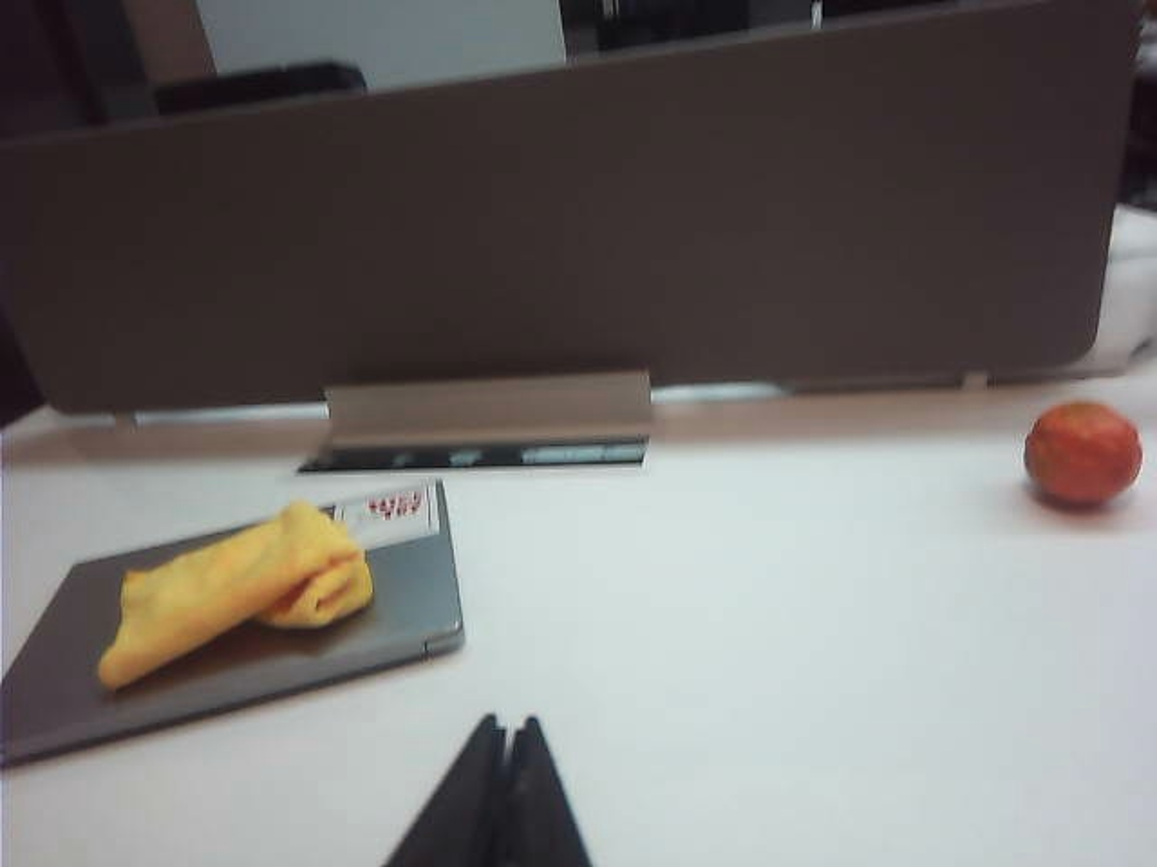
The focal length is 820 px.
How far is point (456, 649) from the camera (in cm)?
57.9
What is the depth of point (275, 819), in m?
0.470
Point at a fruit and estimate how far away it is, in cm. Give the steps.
Position in the image: (1081, 447)
Endpoints: (1083, 401), (1083, 504)
Apparent size = 504 - 401 = 103 px
Real size ≈ 7.6 cm
Distance from the camera = focal length · real size / apparent size = 820 · 7.6 / 103 = 60.5 cm
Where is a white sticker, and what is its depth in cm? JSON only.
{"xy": [395, 515], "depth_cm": 72.0}
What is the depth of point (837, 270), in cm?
77.7
